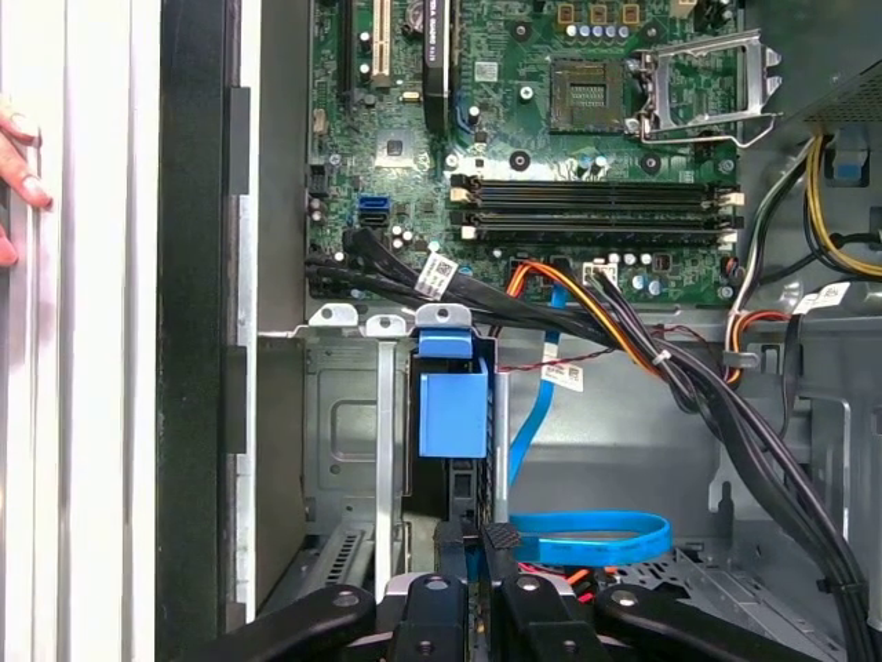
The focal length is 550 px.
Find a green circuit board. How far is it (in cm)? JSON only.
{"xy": [516, 48], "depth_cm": 31.2}
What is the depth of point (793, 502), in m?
0.204
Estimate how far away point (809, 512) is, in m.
0.208
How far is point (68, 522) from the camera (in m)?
0.332
